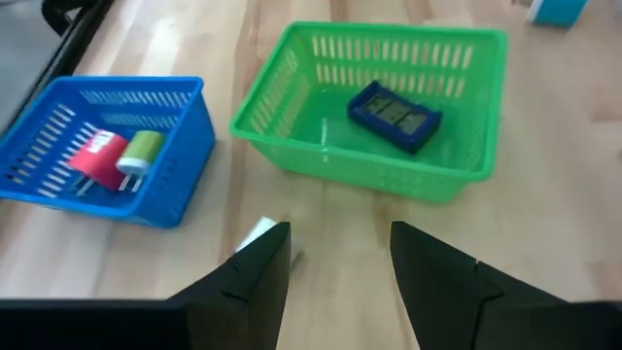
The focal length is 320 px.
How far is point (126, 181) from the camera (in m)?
0.254
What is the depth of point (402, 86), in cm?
24.4
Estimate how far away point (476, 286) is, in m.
0.063
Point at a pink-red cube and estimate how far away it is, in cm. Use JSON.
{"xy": [95, 159], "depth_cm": 24.0}
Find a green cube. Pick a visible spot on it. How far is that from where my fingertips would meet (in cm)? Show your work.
Where the fingertips would meet: pixel (343, 232), depth ≈ 11.0 cm
Green cube: pixel (141, 151), depth ≈ 23.9 cm
Forward = object depth − fingertip depth = 23.9 − 11.0 = 12.9 cm
Right of the fingertips ≈ -14.1 cm
Down from the fingertips ≈ -3.9 cm
Straight-line distance = √(forward² + right² + down²) = √(12.9² + (-14.1)² + (-3.9)²) = 19.5 cm
